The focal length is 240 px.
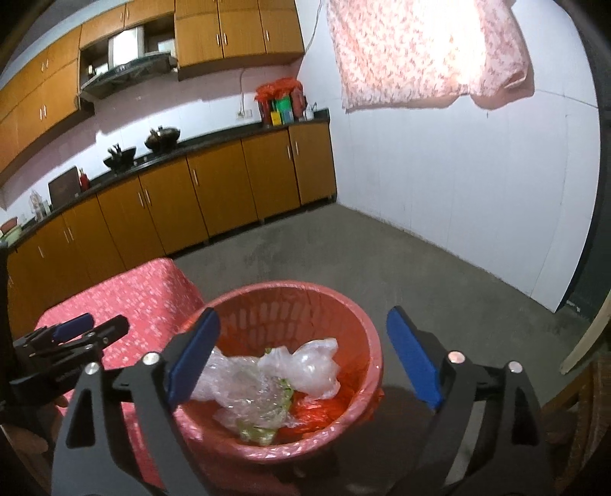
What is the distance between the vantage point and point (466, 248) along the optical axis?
3.485ft

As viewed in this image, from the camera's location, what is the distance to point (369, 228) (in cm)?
160.5

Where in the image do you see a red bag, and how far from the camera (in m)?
(317, 412), 0.244 m

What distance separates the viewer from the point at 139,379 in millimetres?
55

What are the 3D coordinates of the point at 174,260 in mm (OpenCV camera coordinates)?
(-1014, 95, 1641)

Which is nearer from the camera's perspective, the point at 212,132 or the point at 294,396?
the point at 294,396

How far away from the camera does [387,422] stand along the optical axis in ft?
1.638

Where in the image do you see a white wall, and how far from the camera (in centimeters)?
[458,198], 101.6 centimeters

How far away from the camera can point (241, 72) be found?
68.95 inches

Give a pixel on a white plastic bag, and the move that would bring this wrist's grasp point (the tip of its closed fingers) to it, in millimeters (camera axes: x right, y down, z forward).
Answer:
(309, 366), offset (5, 104, 125)

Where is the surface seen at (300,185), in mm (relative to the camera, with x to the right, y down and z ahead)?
(-33, -522, 1904)

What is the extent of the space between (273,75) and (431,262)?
2212mm

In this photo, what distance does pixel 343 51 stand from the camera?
1.197m

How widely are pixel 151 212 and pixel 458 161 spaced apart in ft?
6.418

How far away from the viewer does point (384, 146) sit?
4.454ft

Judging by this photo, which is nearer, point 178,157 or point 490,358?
point 490,358

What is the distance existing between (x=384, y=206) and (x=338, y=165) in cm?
59.3

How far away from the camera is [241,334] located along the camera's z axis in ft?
1.253

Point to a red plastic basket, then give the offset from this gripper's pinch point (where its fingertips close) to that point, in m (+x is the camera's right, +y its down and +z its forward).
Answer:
[355, 309], offset (0.068, 0.045, 0.176)

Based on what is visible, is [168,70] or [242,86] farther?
[242,86]

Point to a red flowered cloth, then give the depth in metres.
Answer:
(125,293), 0.413 metres

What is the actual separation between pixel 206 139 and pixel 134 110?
81.7 cm
